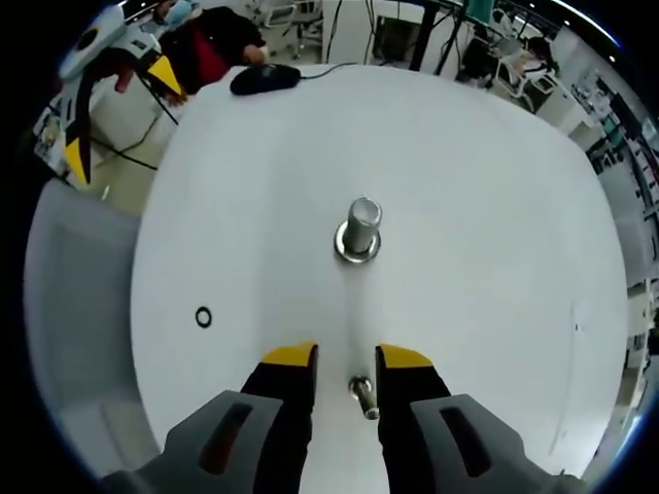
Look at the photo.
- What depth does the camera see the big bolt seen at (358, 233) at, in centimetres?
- The big bolt seen at (358, 233) appears at a camera distance of 13.1 centimetres.
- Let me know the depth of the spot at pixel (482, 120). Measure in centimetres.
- Relative to the camera, the spot at pixel (482, 120) sits at a depth of 25.0 centimetres.
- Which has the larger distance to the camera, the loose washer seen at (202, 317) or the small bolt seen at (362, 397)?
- For the loose washer seen at (202, 317) versus the small bolt seen at (362, 397), the deeper object is the loose washer.
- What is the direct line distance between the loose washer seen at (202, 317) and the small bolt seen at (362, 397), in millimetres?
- The actual distance between the loose washer seen at (202, 317) and the small bolt seen at (362, 397) is close to 146 millimetres.
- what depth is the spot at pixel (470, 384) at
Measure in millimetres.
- The spot at pixel (470, 384) appears at a camera distance of 147 millimetres.
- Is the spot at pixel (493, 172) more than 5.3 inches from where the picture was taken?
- Yes.
